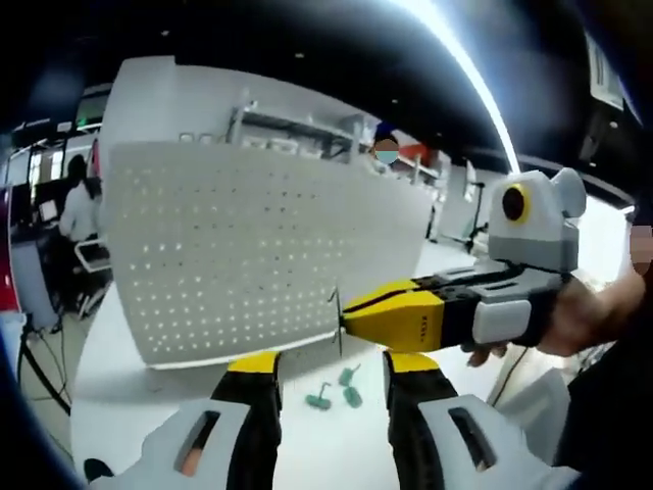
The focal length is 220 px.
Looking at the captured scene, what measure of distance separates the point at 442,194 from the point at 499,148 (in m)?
1.798

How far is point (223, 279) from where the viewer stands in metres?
0.301

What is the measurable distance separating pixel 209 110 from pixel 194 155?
263.3 centimetres

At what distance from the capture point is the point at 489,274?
0.372ft

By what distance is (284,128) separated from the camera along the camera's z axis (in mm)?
2390

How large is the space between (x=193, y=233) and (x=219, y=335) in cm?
18.4

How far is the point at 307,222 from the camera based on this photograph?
1.168 feet

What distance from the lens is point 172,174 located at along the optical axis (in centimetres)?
21.2

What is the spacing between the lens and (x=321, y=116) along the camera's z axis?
9.232 feet

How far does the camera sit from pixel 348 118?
9.375 ft

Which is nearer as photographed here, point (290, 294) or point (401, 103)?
point (290, 294)

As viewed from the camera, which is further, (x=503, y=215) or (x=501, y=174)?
(x=501, y=174)

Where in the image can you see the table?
(122, 378)

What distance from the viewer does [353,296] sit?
488 mm

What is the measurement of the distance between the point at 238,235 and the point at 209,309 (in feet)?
0.428

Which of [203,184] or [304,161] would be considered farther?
[304,161]

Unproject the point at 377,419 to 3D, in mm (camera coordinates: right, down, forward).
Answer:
(77, 279, 272)

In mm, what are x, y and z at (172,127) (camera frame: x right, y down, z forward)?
(-1826, -1426, 1721)
